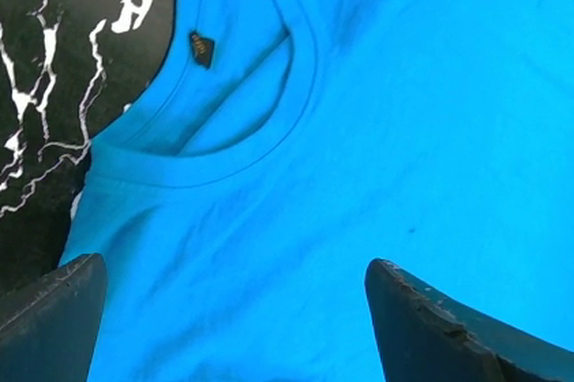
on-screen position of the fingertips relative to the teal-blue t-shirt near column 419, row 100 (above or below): below
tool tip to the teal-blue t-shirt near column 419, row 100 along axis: 22.5 cm
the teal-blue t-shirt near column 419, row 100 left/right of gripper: right
